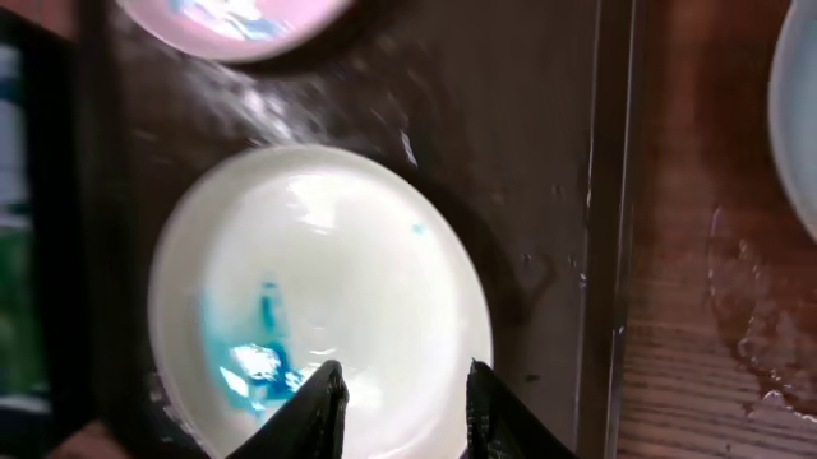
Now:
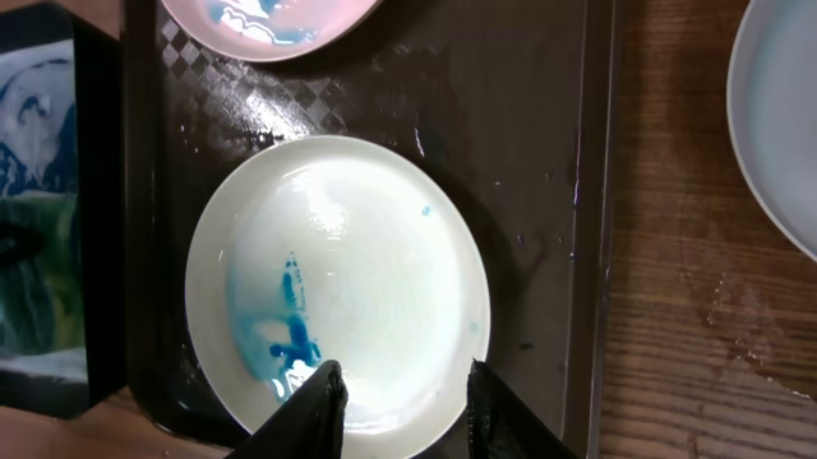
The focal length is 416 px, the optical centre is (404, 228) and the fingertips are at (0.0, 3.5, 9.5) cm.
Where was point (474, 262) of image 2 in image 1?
[472, 287]
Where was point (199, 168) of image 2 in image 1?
[166, 179]
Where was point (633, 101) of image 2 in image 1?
[656, 100]
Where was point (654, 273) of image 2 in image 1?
[677, 298]
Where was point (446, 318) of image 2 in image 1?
[442, 347]
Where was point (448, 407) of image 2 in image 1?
[447, 446]
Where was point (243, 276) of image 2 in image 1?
[217, 297]
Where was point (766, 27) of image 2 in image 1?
out of view
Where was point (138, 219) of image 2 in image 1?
[100, 230]
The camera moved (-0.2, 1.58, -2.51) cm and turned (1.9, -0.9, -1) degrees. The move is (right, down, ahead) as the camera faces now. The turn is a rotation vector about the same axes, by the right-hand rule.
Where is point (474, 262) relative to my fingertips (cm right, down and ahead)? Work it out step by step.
Match in image 1: (472, 287)
Lens distortion: small
With the camera's turn undone = (472, 287) rotated by (-1.9, 0.9, 1) degrees = (478, 303)
Disparity in y = 303 − 262 = 41 px
Pixels from centre = 303 − 228 = 75 px
Depth = (focal length × move down − pixels from centre × move ahead) ÷ disparity = (416 × 1.58 − 75 × (-2.51)) ÷ 41 = (657.28 − (-188.25)) ÷ 41 = 845.53 ÷ 41 = 20.6 cm
Right of the camera = (x − centre x) × depth ÷ focal length = (474 − 404) × 20.6 ÷ 416 = 3.5 cm
Down from the camera = (y − centre y) × depth ÷ focal length = (262 − 228) × 20.6 ÷ 416 = 1.7 cm
Offset = (right, down, depth) − fingertips = (3.5, 1.7, 20.6) − (0.0, 3.5, 9.5) = (3.5, -1.8, 11.1) cm
Between the fingers? no
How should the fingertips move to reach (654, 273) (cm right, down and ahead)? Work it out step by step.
Match in image 1: (677, 298)
Lens distortion: small
With the camera's turn undone = (677, 298) rotated by (-1.9, 0.9, 1) degrees = (687, 318)
Disparity in y = 318 − 273 = 45 px
Pixels from centre = 318 − 228 = 90 px
Depth = (focal length × move down − pixels from centre × move ahead) ÷ disparity = (416 × 1.58 − 90 × (-2.51)) ÷ 45 = (657.28 − (-225.9)) ÷ 45 = 883.18 ÷ 45 = 19.6 cm
Right of the camera = (x − centre x) × depth ÷ focal length = (654 − 404) × 19.6 ÷ 416 = 11.8 cm
Down from the camera = (y − centre y) × depth ÷ focal length = (273 − 228) × 19.6 ÷ 416 = 2.1 cm
Offset = (right, down, depth) − fingertips = (11.8, 2.1, 19.6) − (0.0, 3.5, 9.5) = (11.8, -1.4, 10.1) cm
Between the fingers? no
